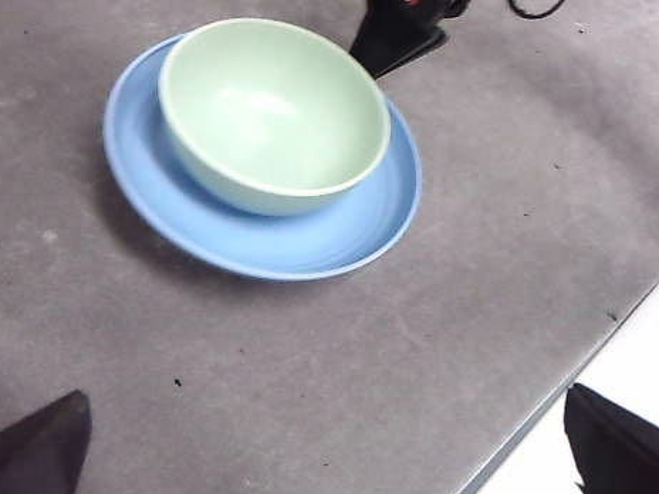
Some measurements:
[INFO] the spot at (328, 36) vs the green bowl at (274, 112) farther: The spot at (328, 36).
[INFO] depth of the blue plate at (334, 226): 45.2 cm.
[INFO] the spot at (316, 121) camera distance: 47.4 cm.
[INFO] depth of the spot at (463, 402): 41.0 cm.
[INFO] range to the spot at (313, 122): 47.5 cm.
